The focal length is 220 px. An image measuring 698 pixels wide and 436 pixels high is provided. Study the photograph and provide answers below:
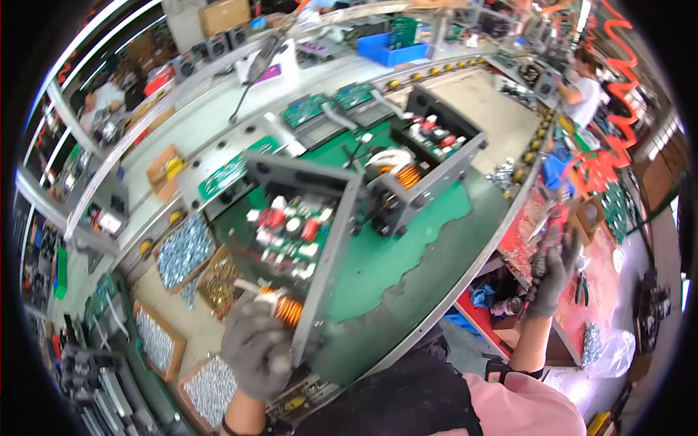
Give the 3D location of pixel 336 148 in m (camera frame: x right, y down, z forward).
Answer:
(-0.046, -0.186, 0.541)

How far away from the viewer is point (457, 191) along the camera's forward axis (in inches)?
19.83

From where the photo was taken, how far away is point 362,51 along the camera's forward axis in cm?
76.0

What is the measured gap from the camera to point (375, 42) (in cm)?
75.4

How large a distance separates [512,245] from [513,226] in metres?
0.056

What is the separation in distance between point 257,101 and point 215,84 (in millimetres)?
306

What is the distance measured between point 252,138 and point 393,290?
460mm

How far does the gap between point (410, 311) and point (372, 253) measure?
5.24 inches

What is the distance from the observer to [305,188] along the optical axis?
357 mm

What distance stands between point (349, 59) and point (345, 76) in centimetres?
14.8

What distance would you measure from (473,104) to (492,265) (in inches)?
29.79

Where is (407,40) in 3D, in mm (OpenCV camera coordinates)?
(257, -901, 810)

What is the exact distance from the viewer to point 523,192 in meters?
0.518

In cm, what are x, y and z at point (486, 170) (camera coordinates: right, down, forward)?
(45.3, -18.1, 66.0)

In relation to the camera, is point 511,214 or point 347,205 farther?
point 511,214

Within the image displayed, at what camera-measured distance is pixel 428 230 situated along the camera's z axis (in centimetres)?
44.0

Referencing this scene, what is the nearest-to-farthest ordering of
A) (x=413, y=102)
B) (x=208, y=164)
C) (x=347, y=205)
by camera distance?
(x=347, y=205) < (x=208, y=164) < (x=413, y=102)

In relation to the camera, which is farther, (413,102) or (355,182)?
(413,102)

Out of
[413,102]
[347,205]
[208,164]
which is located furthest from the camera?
[413,102]

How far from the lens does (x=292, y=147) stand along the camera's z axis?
494 millimetres

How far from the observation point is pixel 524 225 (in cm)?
48.6

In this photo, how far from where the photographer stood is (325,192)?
351 millimetres
